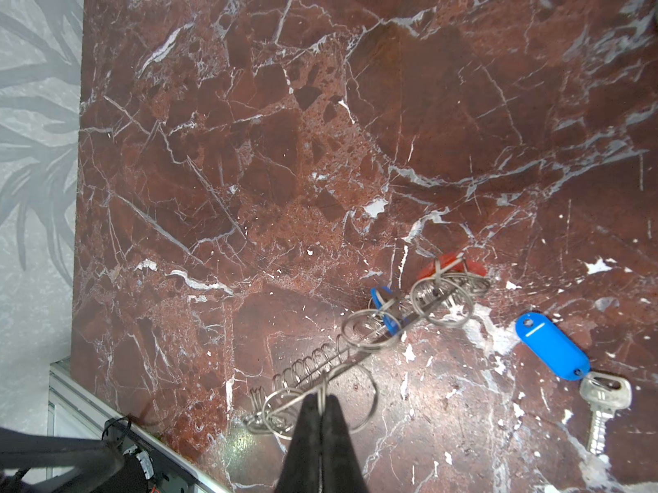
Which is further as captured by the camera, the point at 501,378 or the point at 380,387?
the point at 380,387

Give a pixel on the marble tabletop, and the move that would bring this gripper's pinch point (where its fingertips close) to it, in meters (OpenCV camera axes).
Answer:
(274, 170), offset (-0.055, -0.128, 0.206)

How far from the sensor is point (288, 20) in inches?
11.41

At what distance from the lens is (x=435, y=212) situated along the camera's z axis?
0.23 metres

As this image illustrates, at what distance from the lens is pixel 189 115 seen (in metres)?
0.35

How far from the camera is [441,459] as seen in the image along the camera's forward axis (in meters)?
0.23

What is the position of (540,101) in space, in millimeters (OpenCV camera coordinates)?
(150, -97, 206)

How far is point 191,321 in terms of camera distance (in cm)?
35.8

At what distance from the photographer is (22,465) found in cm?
10.6

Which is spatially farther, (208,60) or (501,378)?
(208,60)

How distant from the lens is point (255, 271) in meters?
0.31

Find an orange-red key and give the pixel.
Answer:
[451, 265]

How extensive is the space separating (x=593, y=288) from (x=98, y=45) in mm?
693

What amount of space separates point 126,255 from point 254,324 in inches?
10.28

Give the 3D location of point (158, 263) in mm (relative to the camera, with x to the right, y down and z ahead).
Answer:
(-242, 22, 383)

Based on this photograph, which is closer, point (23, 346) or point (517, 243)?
point (517, 243)

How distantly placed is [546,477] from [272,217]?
303 mm

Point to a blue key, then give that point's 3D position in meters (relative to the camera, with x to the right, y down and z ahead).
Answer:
(381, 299), at (0.044, 0.044, 0.244)

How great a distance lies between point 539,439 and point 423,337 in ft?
0.32

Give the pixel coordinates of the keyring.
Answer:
(377, 342)

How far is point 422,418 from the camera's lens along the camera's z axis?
0.24 metres
